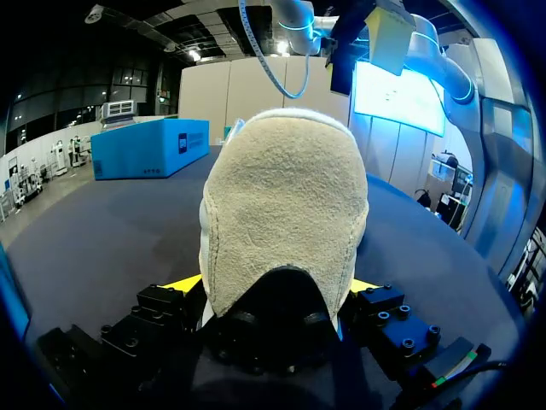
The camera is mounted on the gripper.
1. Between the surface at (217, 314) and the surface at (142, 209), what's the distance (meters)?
0.246 m
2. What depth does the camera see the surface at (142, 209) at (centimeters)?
23.0 cm
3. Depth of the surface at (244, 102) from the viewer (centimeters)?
208.0 cm
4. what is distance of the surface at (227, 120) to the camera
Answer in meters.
2.229 m
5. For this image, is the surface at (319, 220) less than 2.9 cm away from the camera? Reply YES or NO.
NO
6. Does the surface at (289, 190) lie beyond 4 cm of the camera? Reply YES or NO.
YES
